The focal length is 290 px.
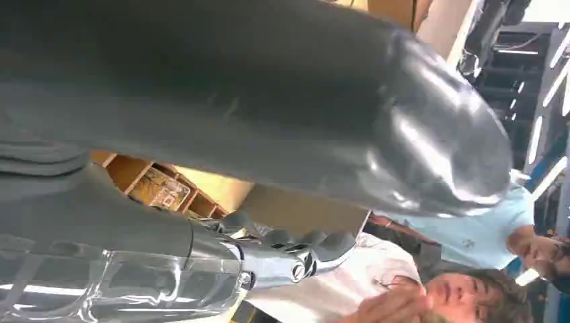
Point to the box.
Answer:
[161, 190]

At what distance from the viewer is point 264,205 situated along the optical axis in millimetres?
535
